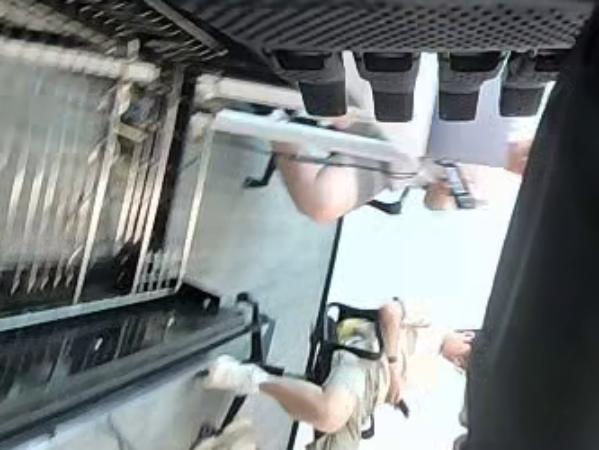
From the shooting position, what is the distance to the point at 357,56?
117 millimetres

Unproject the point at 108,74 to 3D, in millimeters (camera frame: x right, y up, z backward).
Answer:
(-199, 163, -630)

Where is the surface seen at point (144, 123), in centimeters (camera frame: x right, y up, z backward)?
(-17.8, 12.3, -69.1)

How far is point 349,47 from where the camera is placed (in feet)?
0.315

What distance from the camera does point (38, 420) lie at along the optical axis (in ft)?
1.383

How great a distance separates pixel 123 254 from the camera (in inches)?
27.90

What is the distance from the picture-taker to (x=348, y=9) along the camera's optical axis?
0.074 m

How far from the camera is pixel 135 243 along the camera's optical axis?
713mm

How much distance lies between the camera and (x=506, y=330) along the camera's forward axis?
66mm

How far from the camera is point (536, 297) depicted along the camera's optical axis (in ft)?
0.201

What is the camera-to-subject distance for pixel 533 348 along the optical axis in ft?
0.204

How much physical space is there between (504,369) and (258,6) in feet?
0.200

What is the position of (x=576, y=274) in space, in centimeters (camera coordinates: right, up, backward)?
(3.1, -0.6, -5.6)

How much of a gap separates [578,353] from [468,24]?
47 mm
